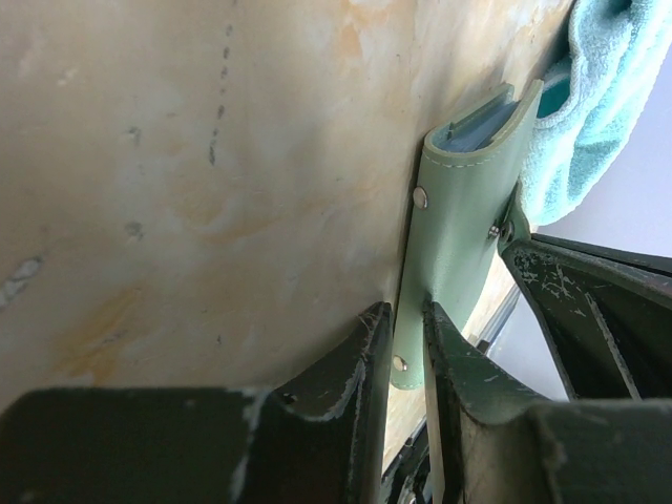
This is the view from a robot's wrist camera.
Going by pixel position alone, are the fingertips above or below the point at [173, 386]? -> Above.
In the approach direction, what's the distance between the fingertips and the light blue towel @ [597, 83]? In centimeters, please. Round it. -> 12 cm.
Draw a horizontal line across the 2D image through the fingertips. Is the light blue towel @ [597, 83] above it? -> Yes.
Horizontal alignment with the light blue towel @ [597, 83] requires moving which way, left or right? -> Right.
